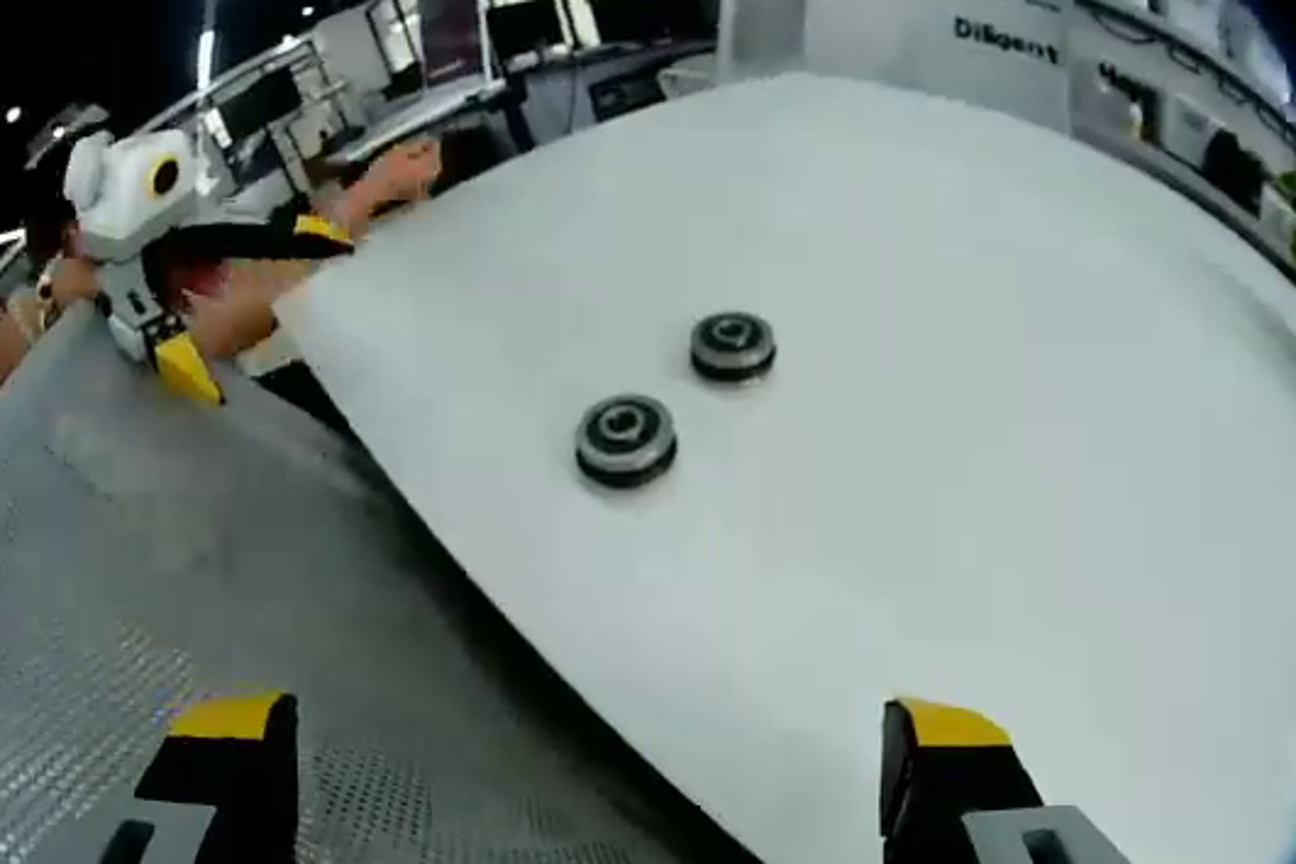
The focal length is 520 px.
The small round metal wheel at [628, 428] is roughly 4.1 cm across.
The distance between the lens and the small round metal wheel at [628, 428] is 21.2 cm.
